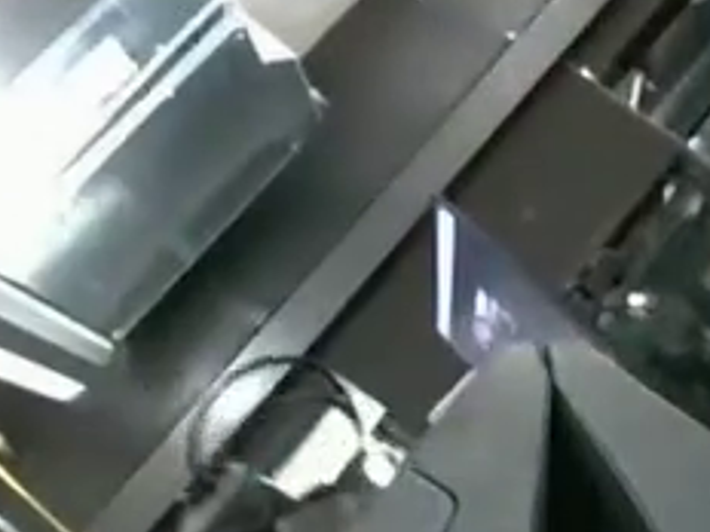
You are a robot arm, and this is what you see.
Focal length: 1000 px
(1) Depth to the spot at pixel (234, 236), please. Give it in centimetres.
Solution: 377 cm
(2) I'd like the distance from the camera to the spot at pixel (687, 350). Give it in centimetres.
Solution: 353 cm
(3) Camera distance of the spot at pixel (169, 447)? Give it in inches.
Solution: 144 in
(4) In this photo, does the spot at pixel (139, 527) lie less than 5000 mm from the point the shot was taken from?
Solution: yes
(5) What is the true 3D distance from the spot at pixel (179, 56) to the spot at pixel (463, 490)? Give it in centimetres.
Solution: 327 cm
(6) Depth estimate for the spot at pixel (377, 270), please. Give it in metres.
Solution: 3.67 m
